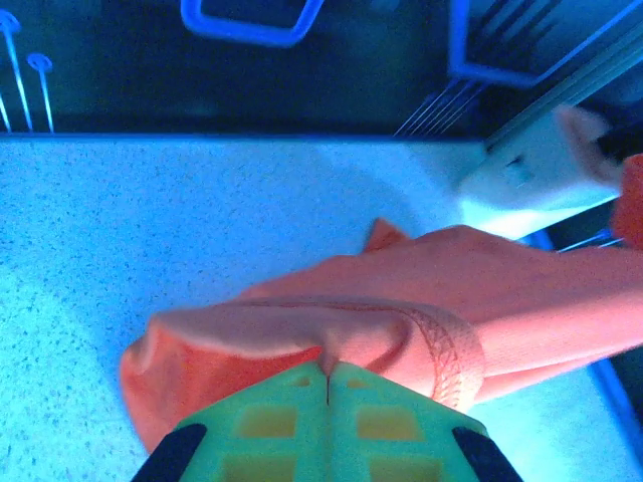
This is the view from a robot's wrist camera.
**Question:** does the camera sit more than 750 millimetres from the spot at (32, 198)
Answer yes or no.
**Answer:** No

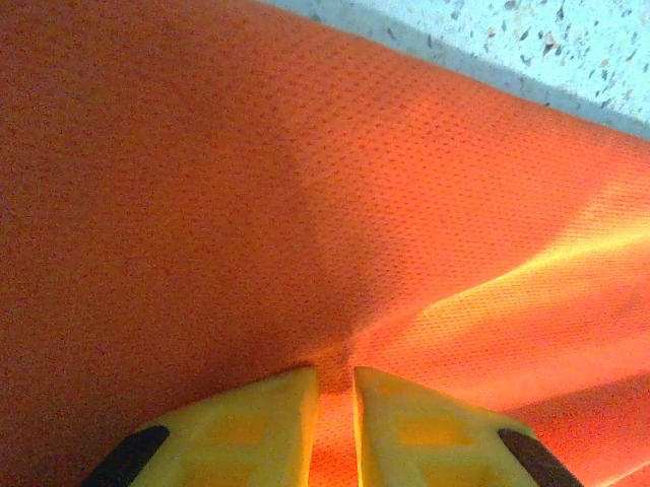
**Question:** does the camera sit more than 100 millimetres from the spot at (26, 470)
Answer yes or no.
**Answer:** No

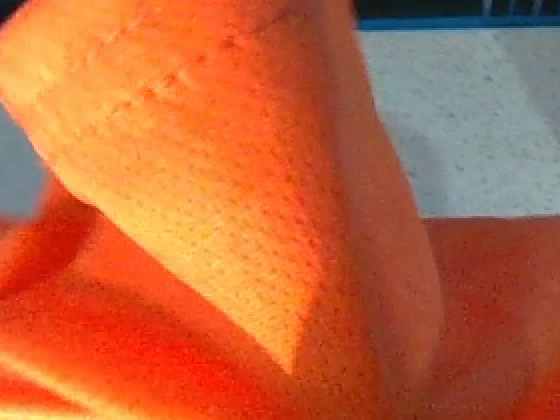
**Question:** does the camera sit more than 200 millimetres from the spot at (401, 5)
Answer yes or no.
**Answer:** Yes

